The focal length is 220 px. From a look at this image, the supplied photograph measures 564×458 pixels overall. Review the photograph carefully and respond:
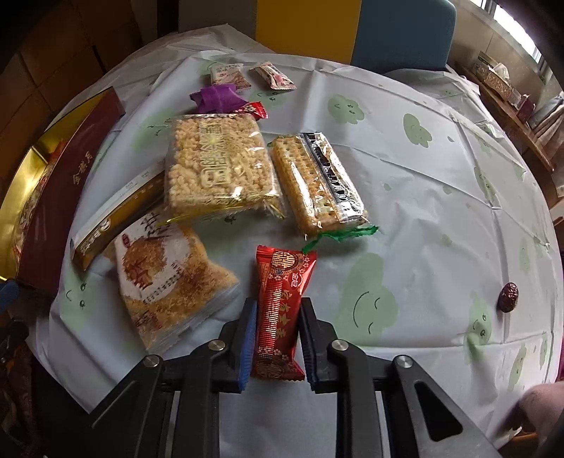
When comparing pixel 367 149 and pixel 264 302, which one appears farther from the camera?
pixel 367 149

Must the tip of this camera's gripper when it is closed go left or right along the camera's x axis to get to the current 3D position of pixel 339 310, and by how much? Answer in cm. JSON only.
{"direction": "right", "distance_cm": 3.9}

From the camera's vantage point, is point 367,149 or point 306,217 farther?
point 367,149

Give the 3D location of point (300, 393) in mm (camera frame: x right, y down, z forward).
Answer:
(14, 90, 109)

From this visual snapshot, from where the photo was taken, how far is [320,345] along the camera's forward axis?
79mm

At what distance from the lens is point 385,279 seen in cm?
13.7

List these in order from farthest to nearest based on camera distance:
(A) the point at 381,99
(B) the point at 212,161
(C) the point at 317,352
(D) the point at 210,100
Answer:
(A) the point at 381,99 → (D) the point at 210,100 → (B) the point at 212,161 → (C) the point at 317,352

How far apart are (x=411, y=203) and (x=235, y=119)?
0.168 meters

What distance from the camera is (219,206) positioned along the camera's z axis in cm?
12.3

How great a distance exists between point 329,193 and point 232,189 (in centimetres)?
6.4

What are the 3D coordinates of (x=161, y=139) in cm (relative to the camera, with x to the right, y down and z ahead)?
(-11.9, -11.0, 18.1)

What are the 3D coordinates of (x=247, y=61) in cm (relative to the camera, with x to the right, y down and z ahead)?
(-4.4, -28.3, 24.0)

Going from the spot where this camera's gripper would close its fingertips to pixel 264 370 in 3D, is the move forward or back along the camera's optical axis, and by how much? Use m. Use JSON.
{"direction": "back", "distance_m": 0.024}

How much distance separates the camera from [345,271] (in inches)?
5.45

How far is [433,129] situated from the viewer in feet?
0.672

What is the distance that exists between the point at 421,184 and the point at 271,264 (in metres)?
0.166

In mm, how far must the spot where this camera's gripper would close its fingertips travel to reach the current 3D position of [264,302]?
19

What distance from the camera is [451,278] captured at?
0.136 metres

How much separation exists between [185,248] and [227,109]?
0.481 ft

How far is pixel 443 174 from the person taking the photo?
17.7 centimetres

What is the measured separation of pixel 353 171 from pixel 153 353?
0.670 ft

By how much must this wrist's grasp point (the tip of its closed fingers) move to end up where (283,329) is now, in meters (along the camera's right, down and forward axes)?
(0.003, 0.007, -0.022)

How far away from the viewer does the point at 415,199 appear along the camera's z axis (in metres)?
0.163

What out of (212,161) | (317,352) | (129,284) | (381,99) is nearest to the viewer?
(317,352)

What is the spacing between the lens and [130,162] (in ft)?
0.555

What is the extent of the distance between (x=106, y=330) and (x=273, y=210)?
15.3cm

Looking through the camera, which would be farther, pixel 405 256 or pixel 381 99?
pixel 381 99
